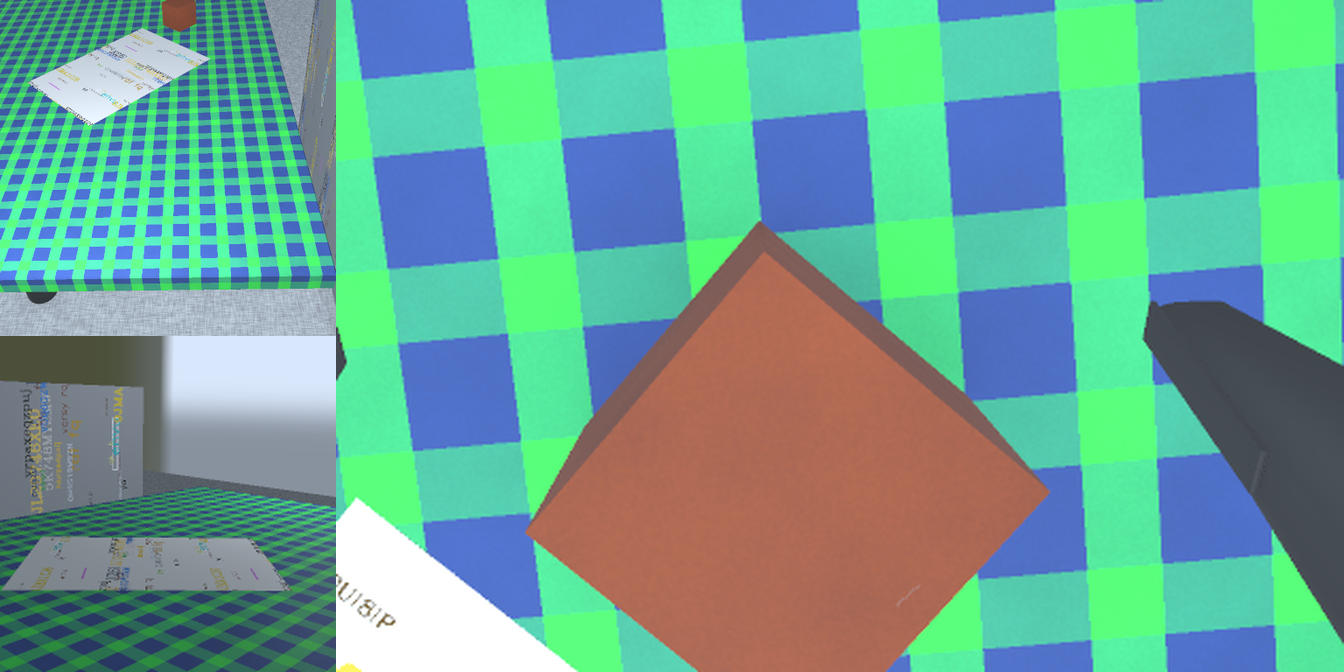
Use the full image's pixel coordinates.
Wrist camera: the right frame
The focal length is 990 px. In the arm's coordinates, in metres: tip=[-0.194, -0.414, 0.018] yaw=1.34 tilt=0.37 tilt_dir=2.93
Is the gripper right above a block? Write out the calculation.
Block: pixel (783, 492)
Going straight down, the gripper lands at: (744, 236)
Offset right in the image: about 0.004 m
Offset up in the image: about -0.032 m
Image right, in the arm's axes = (cos(yaw), sin(yaw)) = (cos(1.34), sin(1.34)) = (0.229, 0.973)
Image up, in the arm's axes = (-sin(yaw), cos(yaw)) = (-0.973, 0.229)
Move = offset right * image right + offset up * image up = 0.004 * (0.229, 0.973) + (-0.032) * (-0.973, 0.229) = (0.032, -0.003) m
Goal = tip + move = (-0.194, -0.414) + (0.032, -0.003) = (-0.162, -0.417) m
Distance to move = sqrt(0.032^2 + (-0.003)^2) = 0.032 m
Lined up (within 0.02 m)? 0.032 >= 0.02, so no
